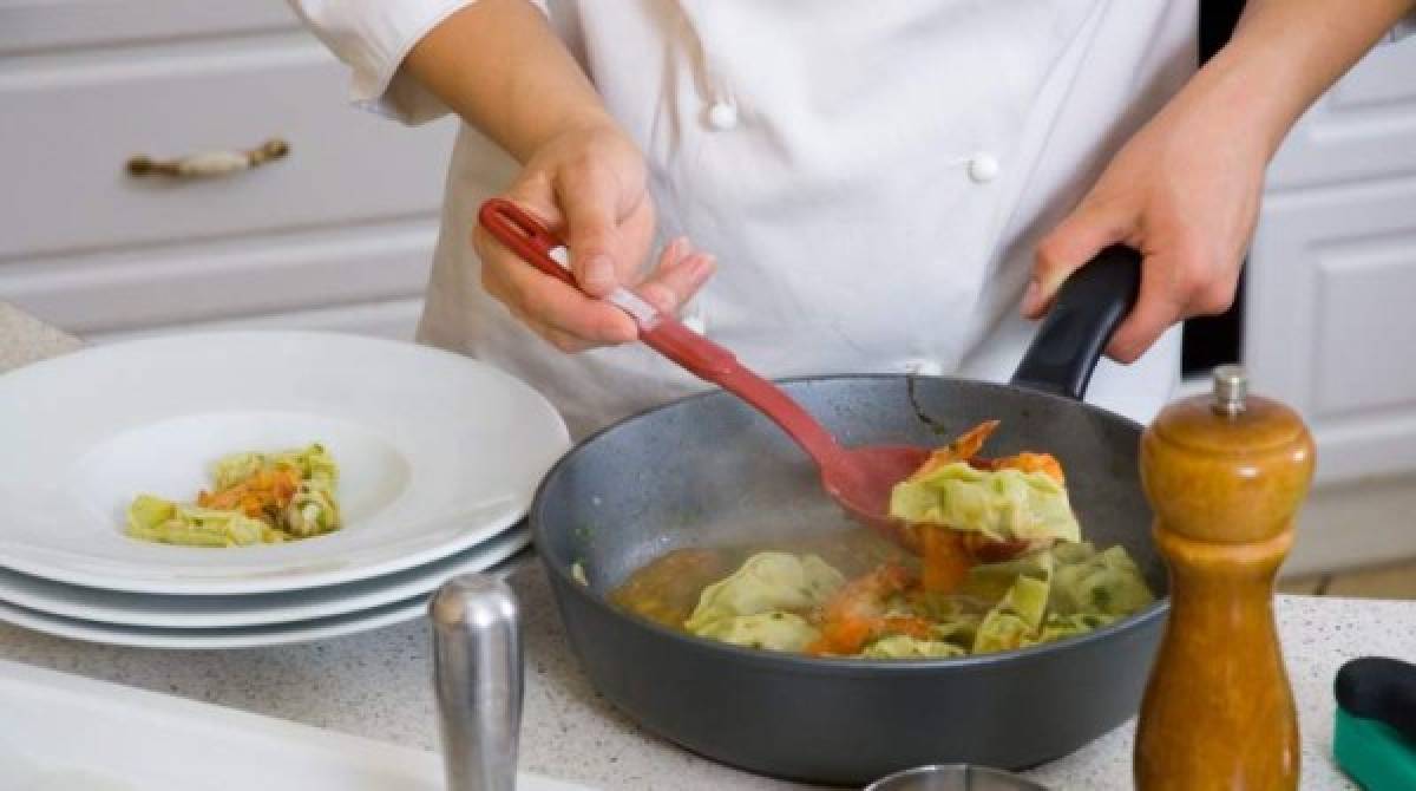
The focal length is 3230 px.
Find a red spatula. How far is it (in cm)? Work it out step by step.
Location: (721, 368)
Opposite edges: (483, 207), (899, 527)
Size in pixels = √((899 − 483)² + (527 − 207)²) = 525 px
Real size ≈ 24.5 cm
Depth = focal length × real size / size in pixels = 3230 × 24.5 / 525 = 150.7 cm
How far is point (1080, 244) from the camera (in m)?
1.606
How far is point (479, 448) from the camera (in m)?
1.554
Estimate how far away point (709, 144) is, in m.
1.680
